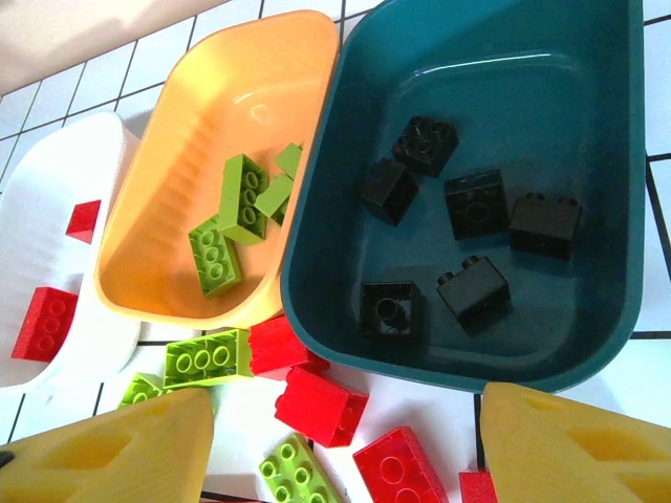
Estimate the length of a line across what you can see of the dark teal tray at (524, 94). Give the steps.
Real span ≈ 16.4 cm
Edge pixels: (300, 197), (644, 197)
Span in the image = 644 - 300 = 344 px
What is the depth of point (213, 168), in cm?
37.7
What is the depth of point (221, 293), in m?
0.319
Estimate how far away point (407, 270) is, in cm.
26.5
